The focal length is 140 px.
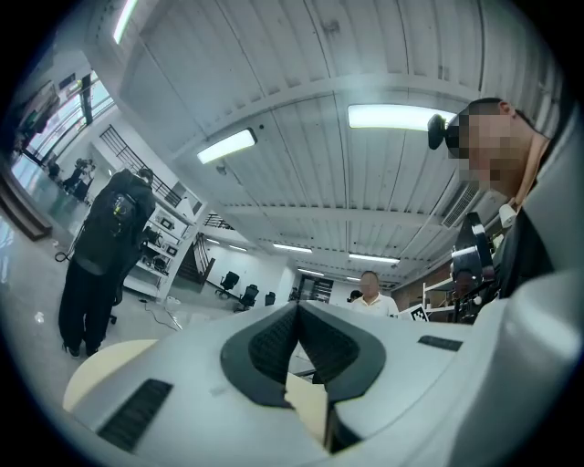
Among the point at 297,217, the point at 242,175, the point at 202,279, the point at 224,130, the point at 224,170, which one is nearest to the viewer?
the point at 224,130

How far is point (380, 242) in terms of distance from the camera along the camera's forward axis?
300.7 cm

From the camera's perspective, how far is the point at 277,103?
40.68 inches

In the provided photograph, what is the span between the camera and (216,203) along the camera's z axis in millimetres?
3517

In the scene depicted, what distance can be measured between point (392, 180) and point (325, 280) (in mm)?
5206

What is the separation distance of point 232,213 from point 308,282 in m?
4.296

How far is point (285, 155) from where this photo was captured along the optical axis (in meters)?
1.797

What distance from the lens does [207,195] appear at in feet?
10.616

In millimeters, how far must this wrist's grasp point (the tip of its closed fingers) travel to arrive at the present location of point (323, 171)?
2026

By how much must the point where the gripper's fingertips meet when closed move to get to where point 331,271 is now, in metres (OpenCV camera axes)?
(1.541, 1.610, 5.312)

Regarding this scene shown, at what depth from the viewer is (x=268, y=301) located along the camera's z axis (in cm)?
450.4

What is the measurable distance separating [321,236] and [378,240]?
1.418m

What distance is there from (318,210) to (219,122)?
2.138 metres

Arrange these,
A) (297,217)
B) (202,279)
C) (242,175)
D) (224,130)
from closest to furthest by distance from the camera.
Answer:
1. (224,130)
2. (242,175)
3. (297,217)
4. (202,279)

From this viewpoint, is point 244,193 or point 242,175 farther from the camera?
point 244,193

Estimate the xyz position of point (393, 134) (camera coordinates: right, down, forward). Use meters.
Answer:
(1.060, -1.027, 1.094)

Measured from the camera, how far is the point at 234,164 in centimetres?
218.6

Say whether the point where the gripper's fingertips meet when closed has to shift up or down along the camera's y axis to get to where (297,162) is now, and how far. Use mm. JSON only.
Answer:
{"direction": "up", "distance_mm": 1033}

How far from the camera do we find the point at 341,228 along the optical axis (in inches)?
117.88

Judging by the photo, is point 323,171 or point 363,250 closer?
point 323,171

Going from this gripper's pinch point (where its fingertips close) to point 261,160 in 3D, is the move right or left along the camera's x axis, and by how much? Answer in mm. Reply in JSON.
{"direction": "left", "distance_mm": 511}

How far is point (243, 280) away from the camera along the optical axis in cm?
552.9

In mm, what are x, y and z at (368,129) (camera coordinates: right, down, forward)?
(791, -1078, 1169)

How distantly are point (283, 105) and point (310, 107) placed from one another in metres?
0.301

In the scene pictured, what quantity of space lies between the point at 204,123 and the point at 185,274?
5530 mm

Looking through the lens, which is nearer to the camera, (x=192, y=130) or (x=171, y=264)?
(x=192, y=130)

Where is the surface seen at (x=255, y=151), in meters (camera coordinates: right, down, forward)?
(-0.566, -1.183, 1.855)
